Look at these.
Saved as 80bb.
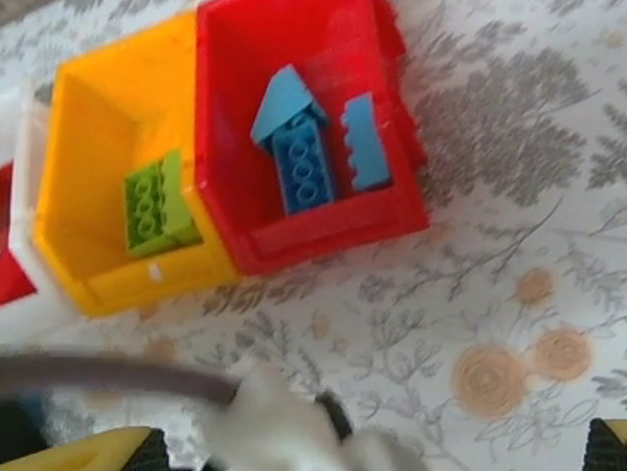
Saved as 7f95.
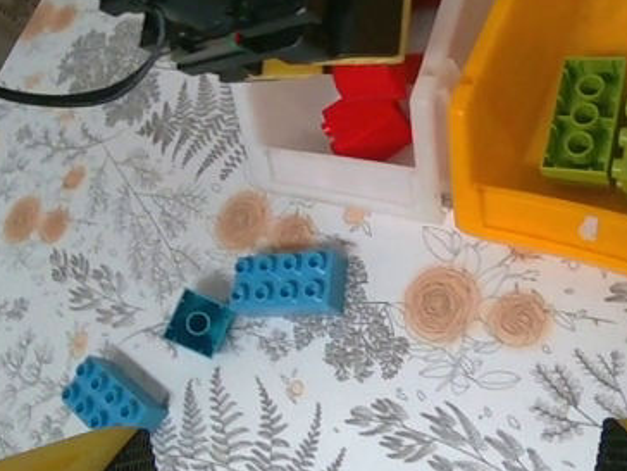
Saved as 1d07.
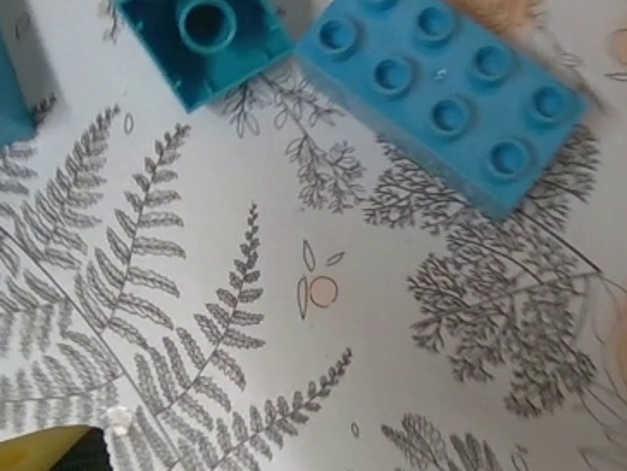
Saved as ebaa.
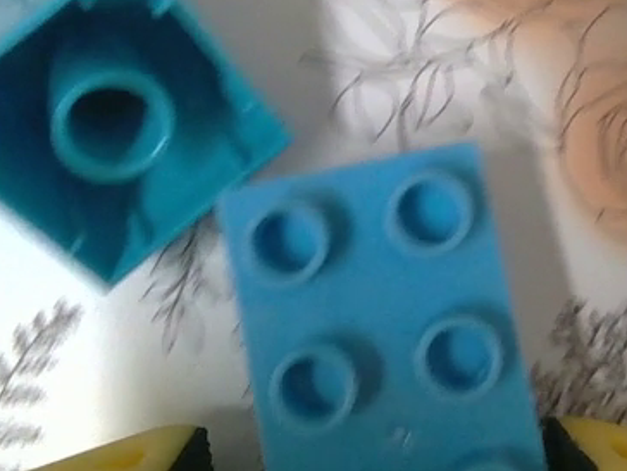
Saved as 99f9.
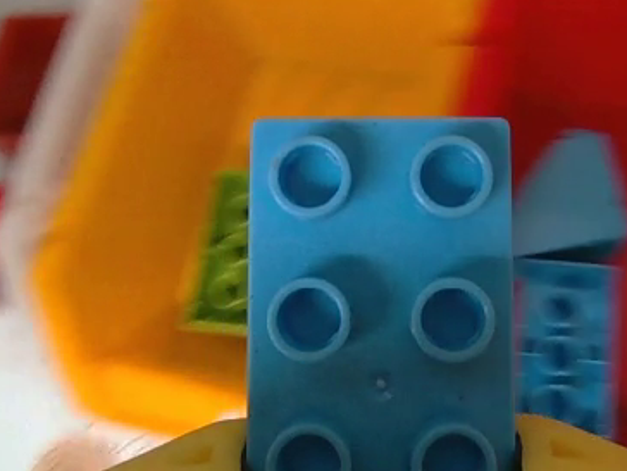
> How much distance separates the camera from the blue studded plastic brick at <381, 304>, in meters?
approximately 0.080 m
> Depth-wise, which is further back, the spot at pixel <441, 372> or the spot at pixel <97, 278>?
the spot at pixel <97, 278>
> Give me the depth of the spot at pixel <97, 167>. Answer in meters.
approximately 0.230 m
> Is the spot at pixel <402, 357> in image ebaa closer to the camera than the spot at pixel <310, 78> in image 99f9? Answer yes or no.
yes
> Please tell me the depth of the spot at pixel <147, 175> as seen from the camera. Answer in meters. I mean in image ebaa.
approximately 0.094 m
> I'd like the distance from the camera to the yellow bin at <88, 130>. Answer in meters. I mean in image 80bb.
approximately 0.492 m
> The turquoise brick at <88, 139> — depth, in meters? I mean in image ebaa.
approximately 0.086 m
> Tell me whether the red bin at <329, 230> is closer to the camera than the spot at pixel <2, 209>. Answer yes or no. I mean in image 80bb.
yes
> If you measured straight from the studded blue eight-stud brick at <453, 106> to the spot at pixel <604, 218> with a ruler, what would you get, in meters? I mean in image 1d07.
approximately 0.049 m
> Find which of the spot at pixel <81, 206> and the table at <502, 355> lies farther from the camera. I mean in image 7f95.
the spot at pixel <81, 206>
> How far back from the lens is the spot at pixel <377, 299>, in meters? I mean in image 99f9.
approximately 0.080 m
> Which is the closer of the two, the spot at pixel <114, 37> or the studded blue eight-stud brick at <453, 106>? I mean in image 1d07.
the studded blue eight-stud brick at <453, 106>
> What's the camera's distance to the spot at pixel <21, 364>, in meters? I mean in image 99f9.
approximately 0.304 m
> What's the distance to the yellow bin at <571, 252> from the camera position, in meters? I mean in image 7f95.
approximately 0.288 m
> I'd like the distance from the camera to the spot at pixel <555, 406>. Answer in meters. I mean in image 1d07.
approximately 0.157 m
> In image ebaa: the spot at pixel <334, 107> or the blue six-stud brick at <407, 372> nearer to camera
the blue six-stud brick at <407, 372>
